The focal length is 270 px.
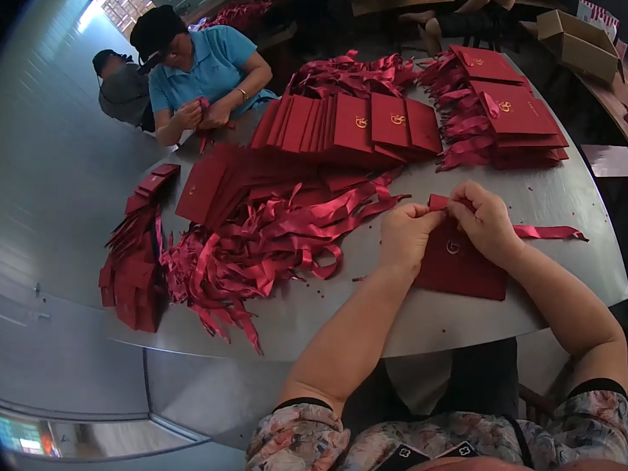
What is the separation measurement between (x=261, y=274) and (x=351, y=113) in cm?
33.3

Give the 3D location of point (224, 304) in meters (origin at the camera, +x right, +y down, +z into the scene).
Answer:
(-0.184, 0.135, 0.503)

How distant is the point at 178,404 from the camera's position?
56.03 inches

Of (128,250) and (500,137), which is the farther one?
(128,250)

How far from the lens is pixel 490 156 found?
0.38m

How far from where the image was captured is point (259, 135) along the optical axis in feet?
1.59

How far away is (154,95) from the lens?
800 millimetres

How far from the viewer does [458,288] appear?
0.34m

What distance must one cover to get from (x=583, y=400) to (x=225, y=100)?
107.2 cm

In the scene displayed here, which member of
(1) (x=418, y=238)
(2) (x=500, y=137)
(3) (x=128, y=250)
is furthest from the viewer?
(3) (x=128, y=250)

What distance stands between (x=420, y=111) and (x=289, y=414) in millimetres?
559

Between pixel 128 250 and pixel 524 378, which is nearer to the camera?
pixel 128 250

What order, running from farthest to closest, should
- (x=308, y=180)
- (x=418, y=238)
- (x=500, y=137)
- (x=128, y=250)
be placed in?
(x=128, y=250) > (x=308, y=180) > (x=500, y=137) > (x=418, y=238)

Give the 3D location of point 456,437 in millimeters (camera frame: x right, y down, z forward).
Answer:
(176, 269, 234)

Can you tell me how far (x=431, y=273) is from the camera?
36.8 centimetres

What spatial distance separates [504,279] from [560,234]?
140mm

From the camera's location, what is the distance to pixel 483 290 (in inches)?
12.52

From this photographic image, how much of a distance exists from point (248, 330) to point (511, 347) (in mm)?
504

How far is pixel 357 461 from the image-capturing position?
19.6cm

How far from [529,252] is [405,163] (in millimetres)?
270

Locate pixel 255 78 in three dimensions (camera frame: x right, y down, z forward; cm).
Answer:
(-22.2, -54.3, 79.1)

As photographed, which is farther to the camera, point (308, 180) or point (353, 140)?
point (308, 180)

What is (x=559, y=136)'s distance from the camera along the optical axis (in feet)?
0.98
